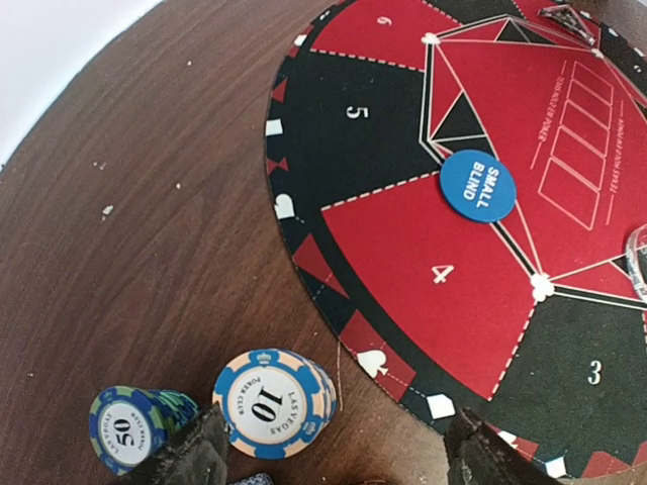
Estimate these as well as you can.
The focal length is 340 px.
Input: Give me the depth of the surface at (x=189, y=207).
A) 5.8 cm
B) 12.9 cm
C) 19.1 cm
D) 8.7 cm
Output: C
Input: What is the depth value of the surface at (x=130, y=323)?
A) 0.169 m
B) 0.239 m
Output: A
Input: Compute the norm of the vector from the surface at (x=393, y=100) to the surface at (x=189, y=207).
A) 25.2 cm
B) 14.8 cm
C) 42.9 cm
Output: B
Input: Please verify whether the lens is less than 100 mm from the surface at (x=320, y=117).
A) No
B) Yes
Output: A
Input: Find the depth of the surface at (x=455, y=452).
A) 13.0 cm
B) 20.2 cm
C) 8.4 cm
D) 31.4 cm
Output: C
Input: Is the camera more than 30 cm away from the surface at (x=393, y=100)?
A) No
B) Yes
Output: A
